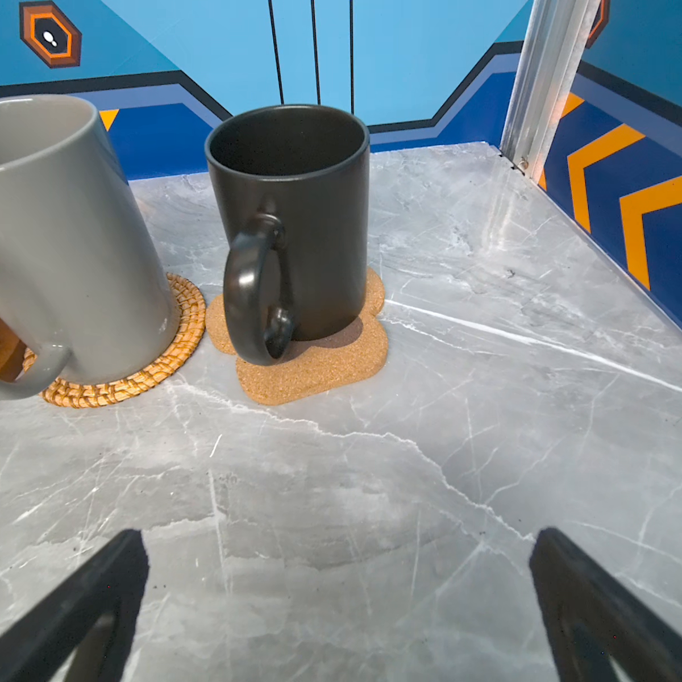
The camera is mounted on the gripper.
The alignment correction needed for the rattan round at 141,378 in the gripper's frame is 4.4 inches to the left and 1.3 inches down.
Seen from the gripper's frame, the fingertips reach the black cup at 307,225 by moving 0.6 inches to the left, 1.9 inches up and 4.6 inches forward.
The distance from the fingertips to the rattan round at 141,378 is 6.7 inches.
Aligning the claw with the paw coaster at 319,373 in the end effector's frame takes 0.5 inches to the left and 1.2 inches down.
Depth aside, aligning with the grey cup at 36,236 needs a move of 4.7 inches to the left and 2.0 inches up.
